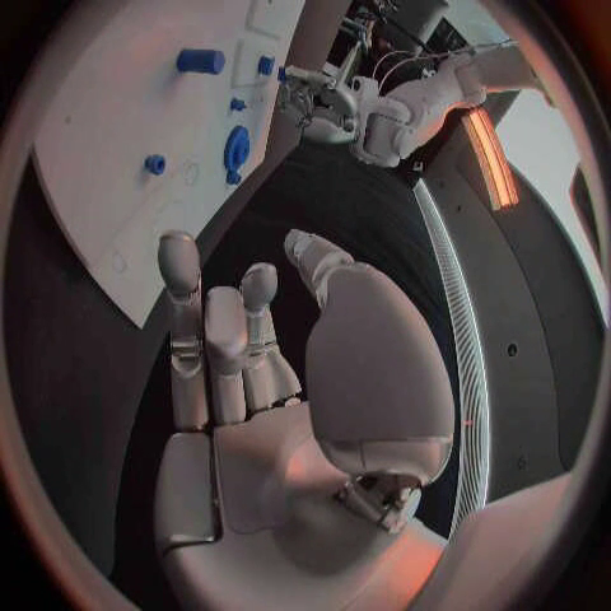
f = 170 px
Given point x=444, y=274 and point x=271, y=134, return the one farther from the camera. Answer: Point x=444, y=274.
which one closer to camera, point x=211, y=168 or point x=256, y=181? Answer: Point x=211, y=168.
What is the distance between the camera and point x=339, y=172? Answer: 1.469 m.
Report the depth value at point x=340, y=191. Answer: 1.339 m.
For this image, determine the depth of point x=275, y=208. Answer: 1.032 m.
